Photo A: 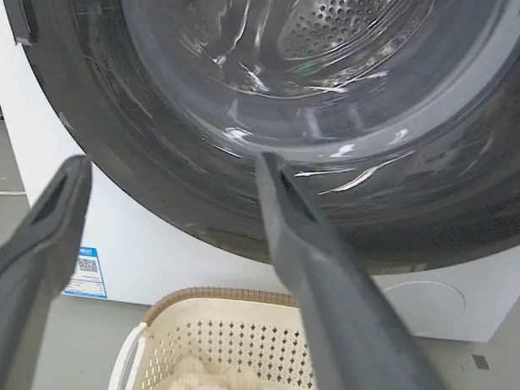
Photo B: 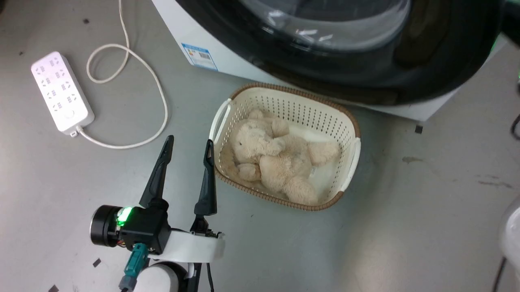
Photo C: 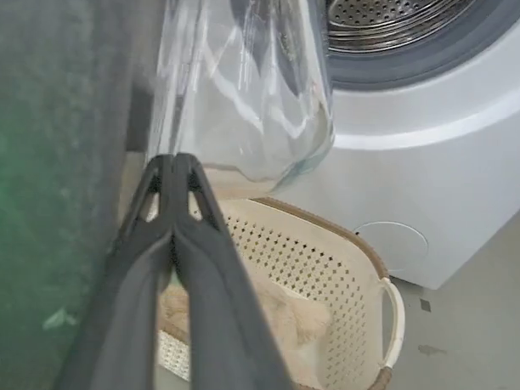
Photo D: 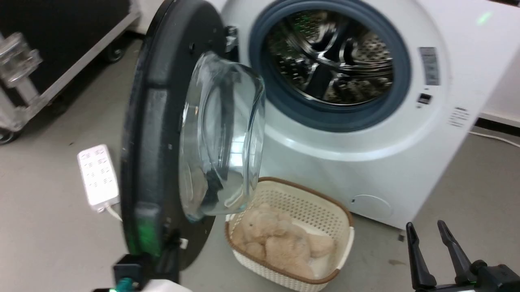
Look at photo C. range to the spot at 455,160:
56.7 centimeters.
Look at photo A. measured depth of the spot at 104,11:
33.8 centimeters.
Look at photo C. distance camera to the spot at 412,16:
49.2 centimeters.
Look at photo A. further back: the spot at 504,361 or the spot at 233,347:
The spot at 504,361.
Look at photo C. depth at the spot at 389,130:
57.2 centimeters.
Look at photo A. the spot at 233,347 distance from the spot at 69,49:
39.7 centimeters.
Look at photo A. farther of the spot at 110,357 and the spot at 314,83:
The spot at 110,357.
